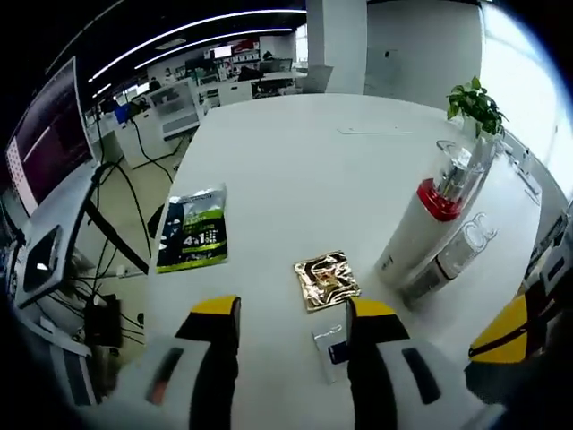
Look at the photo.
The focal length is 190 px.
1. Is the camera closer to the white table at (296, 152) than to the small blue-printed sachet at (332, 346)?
no
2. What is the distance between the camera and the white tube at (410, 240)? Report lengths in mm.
The depth is 141 millimetres.
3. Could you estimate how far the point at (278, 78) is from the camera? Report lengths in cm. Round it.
I'd say 187 centimetres.
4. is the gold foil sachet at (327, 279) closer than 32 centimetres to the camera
yes
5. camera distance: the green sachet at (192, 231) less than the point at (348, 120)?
yes
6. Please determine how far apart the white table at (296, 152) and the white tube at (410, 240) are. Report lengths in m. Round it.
I'd say 0.33 metres.
